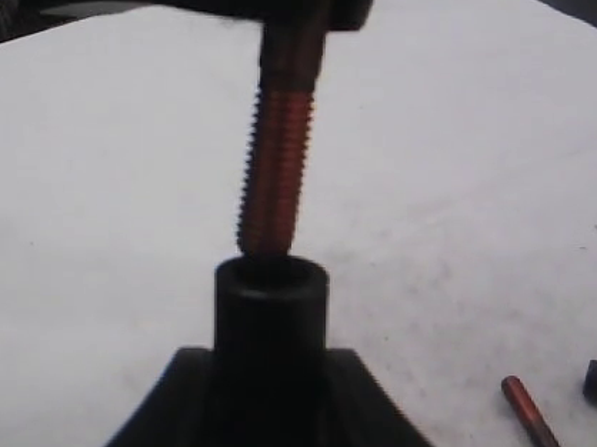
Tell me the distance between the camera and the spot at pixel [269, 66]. Approximately 102 mm
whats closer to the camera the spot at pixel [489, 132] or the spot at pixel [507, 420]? The spot at pixel [507, 420]
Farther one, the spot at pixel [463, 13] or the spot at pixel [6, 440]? The spot at pixel [463, 13]
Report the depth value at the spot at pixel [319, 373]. Approximately 111 mm
